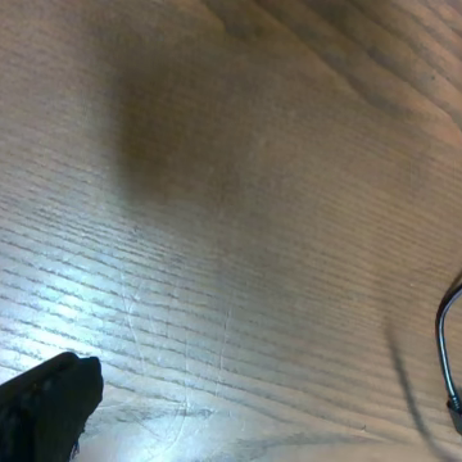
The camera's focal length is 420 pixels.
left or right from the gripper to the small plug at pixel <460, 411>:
right
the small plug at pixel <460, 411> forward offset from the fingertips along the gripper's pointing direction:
12 cm
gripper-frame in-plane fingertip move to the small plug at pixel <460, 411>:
right: 11 cm, then down: 15 cm
